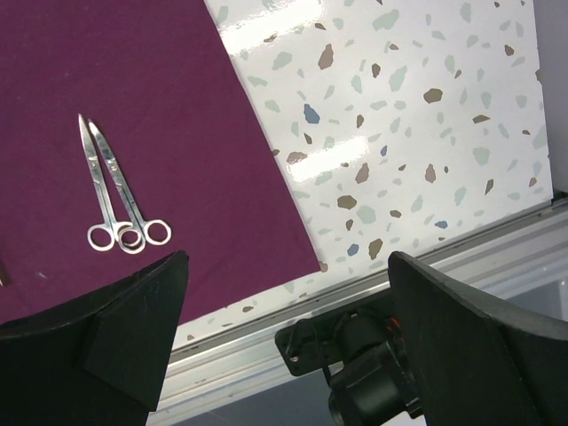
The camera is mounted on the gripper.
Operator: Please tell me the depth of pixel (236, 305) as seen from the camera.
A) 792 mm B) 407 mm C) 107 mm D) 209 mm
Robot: B) 407 mm
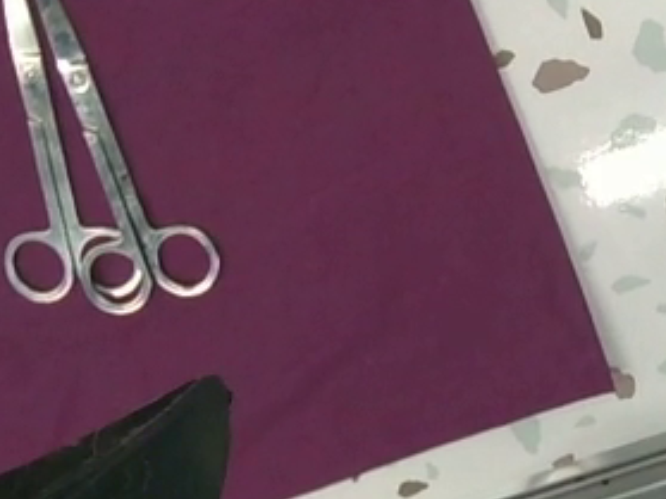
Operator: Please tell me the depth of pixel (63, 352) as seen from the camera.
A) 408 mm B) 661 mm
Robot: A) 408 mm
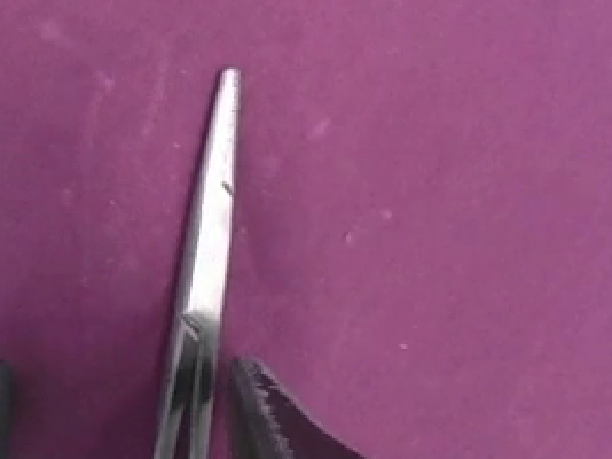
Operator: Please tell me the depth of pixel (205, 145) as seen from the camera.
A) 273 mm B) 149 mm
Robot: B) 149 mm
